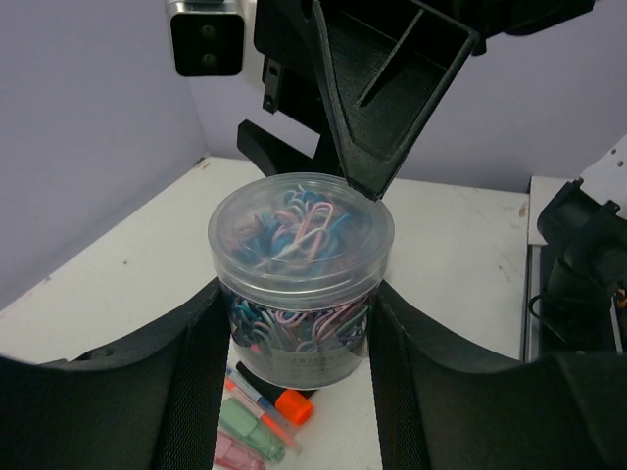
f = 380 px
Question: What would you say the width of the jar at (301, 275) is? Tell me briefly.
Answer: 4.7cm, roughly.

Question: What does the orange-capped marker at (285, 401) measure across? Tell me briefly.
Answer: Approximately 3.7cm.

Question: Please estimate the real-world length of the jar at (301, 275), taking its longest visible dimension. Tell me briefly.
Answer: It comes to about 7.3cm.

Question: If I'm looking through this camera, how far away is the jar at (301, 275)? Tell me briefly.
Answer: Around 9.9cm.

